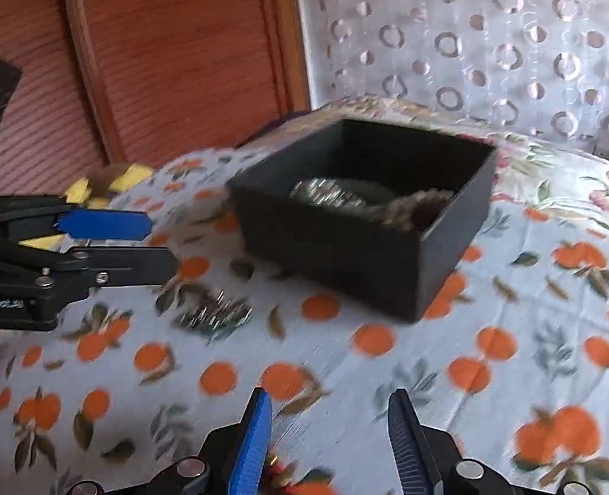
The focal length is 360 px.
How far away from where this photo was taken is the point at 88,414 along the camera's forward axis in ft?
0.523

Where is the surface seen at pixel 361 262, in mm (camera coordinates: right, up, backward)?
(27, -7, -174)

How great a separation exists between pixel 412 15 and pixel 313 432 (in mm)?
2116

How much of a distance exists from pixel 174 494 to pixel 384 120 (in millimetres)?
1289

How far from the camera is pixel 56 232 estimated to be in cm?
17.8

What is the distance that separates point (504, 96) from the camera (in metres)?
1.620

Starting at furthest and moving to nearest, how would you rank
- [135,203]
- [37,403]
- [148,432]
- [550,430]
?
[135,203] > [37,403] > [148,432] > [550,430]

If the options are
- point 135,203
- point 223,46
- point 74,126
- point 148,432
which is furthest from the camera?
point 223,46

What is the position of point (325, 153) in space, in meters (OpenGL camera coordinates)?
(0.015, 0.073, -0.274)

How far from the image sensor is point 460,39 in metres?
1.582

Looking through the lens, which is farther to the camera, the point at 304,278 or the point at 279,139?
the point at 279,139

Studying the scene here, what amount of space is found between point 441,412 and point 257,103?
1.258m

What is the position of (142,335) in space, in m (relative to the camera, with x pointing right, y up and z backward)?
(-0.099, -0.050, -0.201)

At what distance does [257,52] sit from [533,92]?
1381mm

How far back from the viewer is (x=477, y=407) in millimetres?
133

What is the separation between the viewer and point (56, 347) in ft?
0.677

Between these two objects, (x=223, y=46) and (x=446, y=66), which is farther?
(x=446, y=66)

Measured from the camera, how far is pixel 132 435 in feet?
0.482

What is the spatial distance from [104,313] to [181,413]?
0.372ft

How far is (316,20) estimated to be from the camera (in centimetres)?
195.4

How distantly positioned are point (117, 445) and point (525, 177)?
1020 mm

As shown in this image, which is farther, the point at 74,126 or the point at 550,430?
the point at 74,126

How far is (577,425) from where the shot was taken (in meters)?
0.112
